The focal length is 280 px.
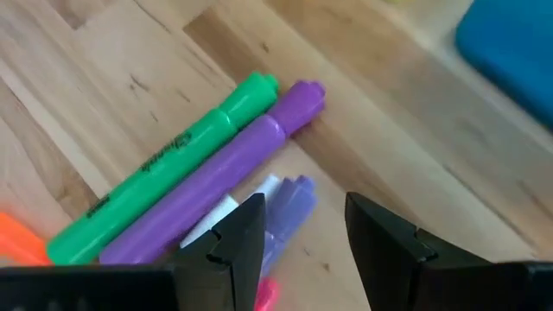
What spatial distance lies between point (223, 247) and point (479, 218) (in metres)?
0.128

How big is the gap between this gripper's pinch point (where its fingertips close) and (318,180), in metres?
0.029

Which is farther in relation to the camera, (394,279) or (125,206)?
(125,206)

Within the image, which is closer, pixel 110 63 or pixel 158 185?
pixel 158 185

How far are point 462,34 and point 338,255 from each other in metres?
0.129

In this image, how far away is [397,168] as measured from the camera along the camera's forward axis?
0.138 m

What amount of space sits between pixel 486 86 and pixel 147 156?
0.588 feet

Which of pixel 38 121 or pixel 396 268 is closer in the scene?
pixel 396 268

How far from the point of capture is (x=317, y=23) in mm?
154

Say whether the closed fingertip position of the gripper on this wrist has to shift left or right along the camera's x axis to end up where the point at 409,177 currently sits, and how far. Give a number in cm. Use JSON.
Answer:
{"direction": "right", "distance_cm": 5.1}

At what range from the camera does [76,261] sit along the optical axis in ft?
0.384

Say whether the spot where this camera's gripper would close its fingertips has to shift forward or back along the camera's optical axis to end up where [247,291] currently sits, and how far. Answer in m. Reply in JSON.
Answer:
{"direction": "back", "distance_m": 0.034}

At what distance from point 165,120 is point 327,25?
0.101 meters

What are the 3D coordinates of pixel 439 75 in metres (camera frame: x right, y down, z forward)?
(0.083, -0.042, 0.148)

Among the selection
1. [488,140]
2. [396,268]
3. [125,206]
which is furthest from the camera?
[488,140]

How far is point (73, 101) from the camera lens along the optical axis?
0.145 m

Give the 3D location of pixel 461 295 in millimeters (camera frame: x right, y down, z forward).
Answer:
(30, 24, 47)

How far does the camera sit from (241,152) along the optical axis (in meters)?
0.127

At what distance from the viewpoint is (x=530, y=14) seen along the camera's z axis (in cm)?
10.9

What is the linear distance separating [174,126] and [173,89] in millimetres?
20

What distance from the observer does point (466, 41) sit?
14.2 cm

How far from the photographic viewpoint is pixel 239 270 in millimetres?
66

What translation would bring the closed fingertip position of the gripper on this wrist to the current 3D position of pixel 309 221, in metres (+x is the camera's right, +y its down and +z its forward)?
(0.002, 0.013, 0.023)

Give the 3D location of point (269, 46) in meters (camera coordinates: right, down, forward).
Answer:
(-0.007, -0.059, 0.151)

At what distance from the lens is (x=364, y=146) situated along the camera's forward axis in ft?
0.460

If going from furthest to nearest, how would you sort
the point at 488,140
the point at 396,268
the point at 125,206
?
the point at 488,140, the point at 125,206, the point at 396,268

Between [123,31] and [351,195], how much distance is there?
0.488 ft
